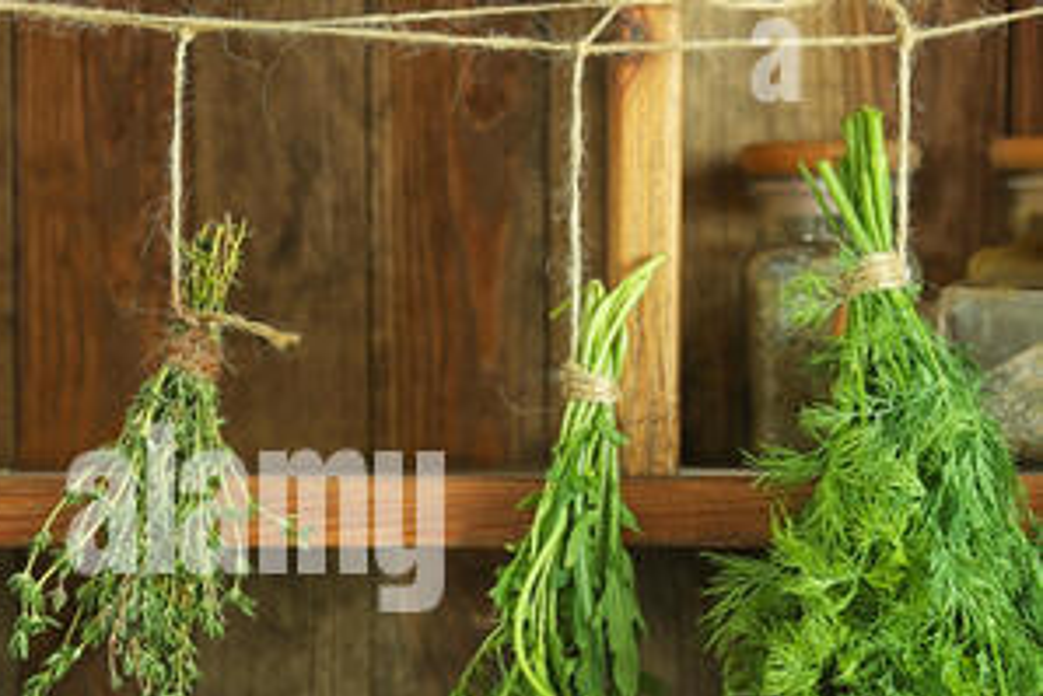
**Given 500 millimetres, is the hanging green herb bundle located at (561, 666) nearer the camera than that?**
No

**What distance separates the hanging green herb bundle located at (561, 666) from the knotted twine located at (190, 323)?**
173 millimetres

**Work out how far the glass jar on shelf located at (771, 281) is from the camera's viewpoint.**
1274 millimetres

